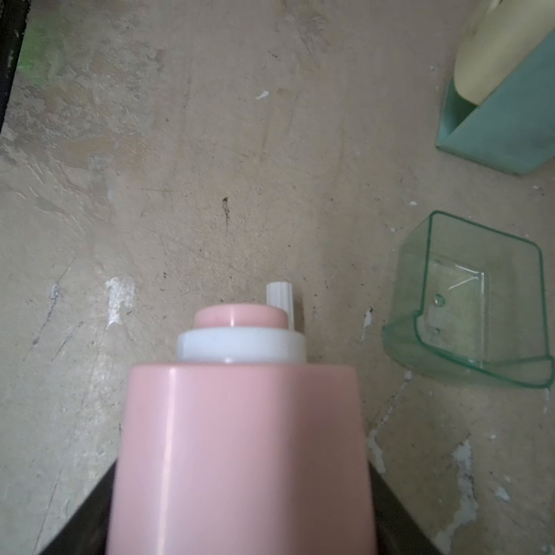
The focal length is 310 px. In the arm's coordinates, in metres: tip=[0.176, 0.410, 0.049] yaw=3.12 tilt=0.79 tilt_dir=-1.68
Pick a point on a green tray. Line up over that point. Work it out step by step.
Green tray: at (477, 307)
Going straight down, the gripper lands at: (237, 454)
Offset right in the picture ≈ 0.124 m
Offset up in the picture ≈ 0.055 m
Picture right, in the arm's axes = (cos(yaw), sin(yaw)) = (cos(3.12), sin(3.12)) = (-1.000, 0.022)
Picture up, in the arm's axes = (-sin(yaw), cos(yaw)) = (-0.022, -1.000)
Move = offset right × picture right + offset up × picture up = 0.124 × (-1.000, 0.022) + 0.055 × (-0.022, -1.000) = (-0.125, -0.052) m
New position = tip + move = (0.176, 0.410) + (-0.125, -0.052) = (0.051, 0.358) m
Distance to move = √((-0.125)² + (-0.052)²) = 0.135 m
Lined up before the move (within 0.02 m)? 0.135 ≥ 0.02, so no
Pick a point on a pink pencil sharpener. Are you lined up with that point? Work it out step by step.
Pink pencil sharpener: at (240, 432)
Going straight down, the gripper lands at: (237, 454)
Offset right in the picture ≈ -0.003 m
Offset up in the picture ≈ 0.011 m
Picture right, in the arm's axes = (cos(yaw), sin(yaw)) = (cos(3.12), sin(3.12)) = (-1.000, 0.022)
Picture up, in the arm's axes = (-sin(yaw), cos(yaw)) = (-0.022, -1.000)
Move = offset right × picture right + offset up × picture up = -0.003 × (-1.000, 0.022) + 0.011 × (-0.022, -1.000) = (0.003, -0.011) m
New position = tip + move = (0.176, 0.410) + (0.003, -0.011) = (0.179, 0.399) m
Distance to move = √(0.003² + (-0.011)²) = 0.011 m
Lined up (within 0.02 m)? 0.011 < 0.02, so yes
